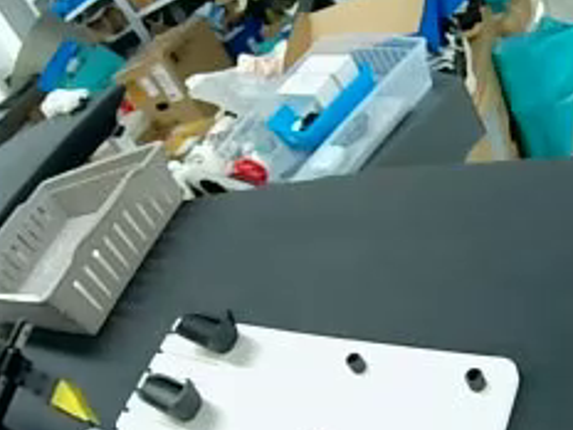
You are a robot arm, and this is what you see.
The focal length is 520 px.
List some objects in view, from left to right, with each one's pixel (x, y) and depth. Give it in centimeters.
- cardboard box: [154, 77], 259.1 cm
- clear plastic bin: [398, 65], 71.3 cm

